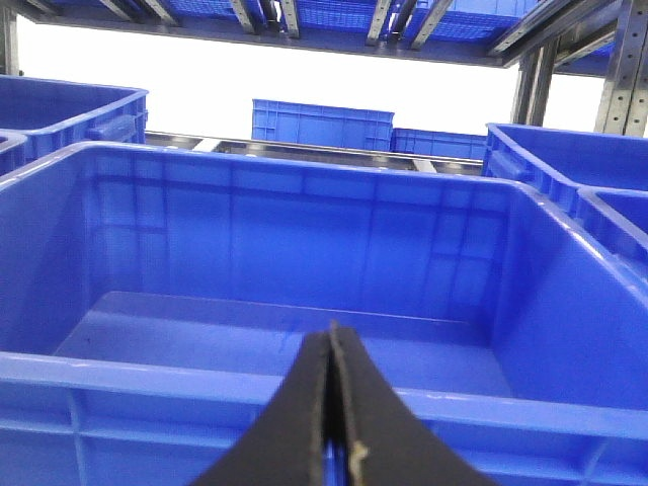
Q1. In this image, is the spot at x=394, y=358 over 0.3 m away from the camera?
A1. Yep

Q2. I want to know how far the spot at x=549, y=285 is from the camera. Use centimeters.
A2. 39.2

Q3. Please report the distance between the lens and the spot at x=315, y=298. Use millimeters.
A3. 527

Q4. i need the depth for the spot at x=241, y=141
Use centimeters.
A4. 114.0

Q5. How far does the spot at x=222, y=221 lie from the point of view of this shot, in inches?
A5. 19.5

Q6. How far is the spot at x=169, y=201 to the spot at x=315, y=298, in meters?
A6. 0.178

